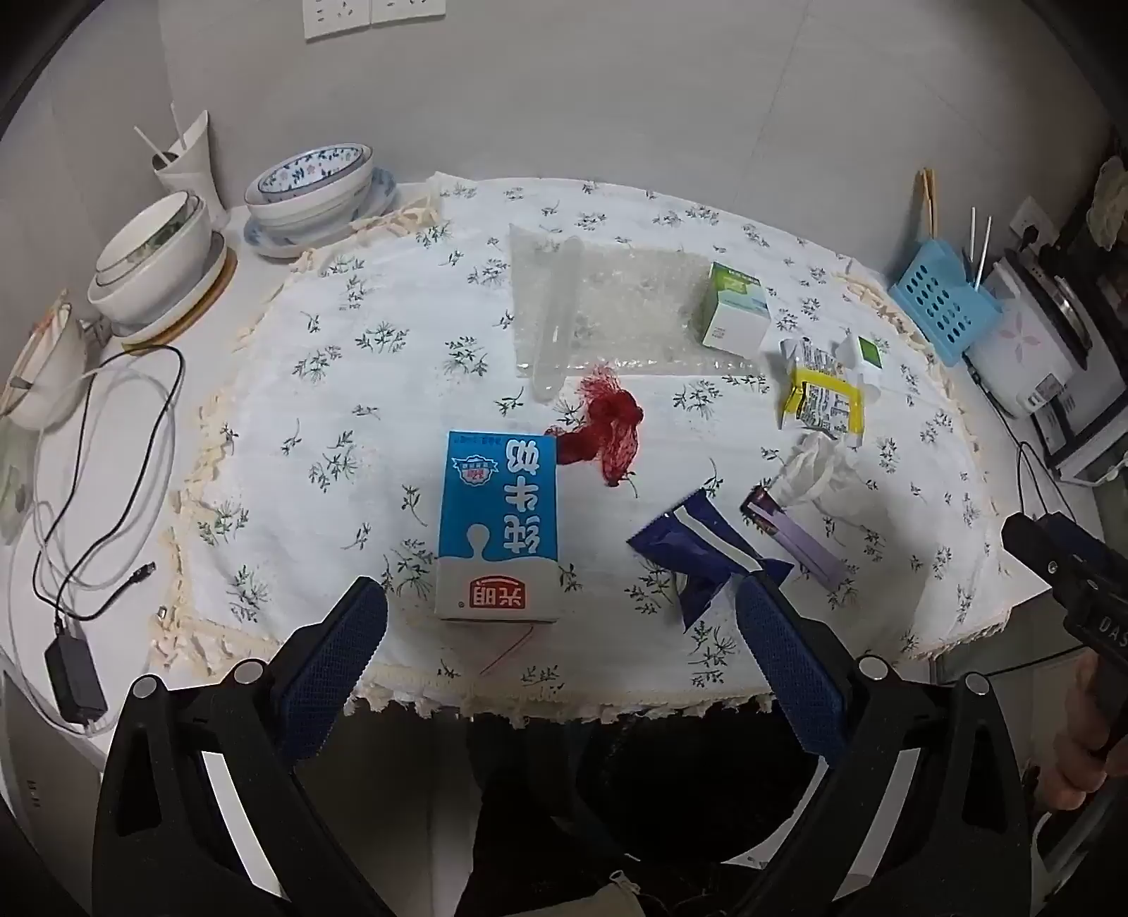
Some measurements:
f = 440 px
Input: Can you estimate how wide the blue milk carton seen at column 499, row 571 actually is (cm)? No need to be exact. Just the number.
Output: 6
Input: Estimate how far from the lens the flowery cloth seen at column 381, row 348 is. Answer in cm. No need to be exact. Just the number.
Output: 33
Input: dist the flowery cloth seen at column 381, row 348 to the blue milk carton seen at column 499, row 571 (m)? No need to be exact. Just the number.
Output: 0.22
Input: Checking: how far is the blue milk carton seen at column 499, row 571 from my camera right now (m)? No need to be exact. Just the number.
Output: 0.22
